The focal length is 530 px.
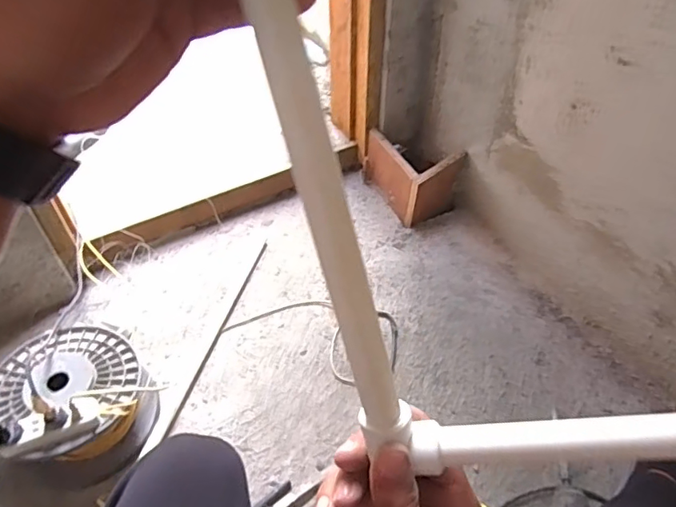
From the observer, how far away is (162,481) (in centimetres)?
52.8

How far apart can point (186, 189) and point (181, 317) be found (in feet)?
2.16

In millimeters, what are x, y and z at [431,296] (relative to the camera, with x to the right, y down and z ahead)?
(212, 97, 1202)

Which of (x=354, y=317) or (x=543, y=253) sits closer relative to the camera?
(x=354, y=317)

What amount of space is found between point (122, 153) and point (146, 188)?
0.411 feet

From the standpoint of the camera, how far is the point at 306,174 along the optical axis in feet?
0.75

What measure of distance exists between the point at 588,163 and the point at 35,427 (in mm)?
1056

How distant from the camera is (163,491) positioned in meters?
0.52

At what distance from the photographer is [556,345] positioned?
3.640 feet

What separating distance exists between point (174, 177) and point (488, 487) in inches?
49.31

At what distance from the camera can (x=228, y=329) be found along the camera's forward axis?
44.58 inches

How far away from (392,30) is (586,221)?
59.8 cm

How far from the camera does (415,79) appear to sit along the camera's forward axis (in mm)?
1342

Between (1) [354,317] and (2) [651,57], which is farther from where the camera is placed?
(2) [651,57]

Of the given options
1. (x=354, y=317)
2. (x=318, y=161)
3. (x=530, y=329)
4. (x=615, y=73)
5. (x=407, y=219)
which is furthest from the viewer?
(x=407, y=219)

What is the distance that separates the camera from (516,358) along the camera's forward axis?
1.08m

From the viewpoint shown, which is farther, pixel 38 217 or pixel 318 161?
pixel 38 217

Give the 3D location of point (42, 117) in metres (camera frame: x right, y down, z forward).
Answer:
(-0.105, -0.048, 0.189)

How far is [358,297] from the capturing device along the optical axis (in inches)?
10.02

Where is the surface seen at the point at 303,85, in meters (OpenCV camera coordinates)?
(-0.014, -0.068, 0.214)

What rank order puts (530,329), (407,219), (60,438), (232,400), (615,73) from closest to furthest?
(60,438) < (615,73) < (232,400) < (530,329) < (407,219)

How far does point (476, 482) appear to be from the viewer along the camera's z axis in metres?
0.91

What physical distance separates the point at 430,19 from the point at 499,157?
1.172 ft
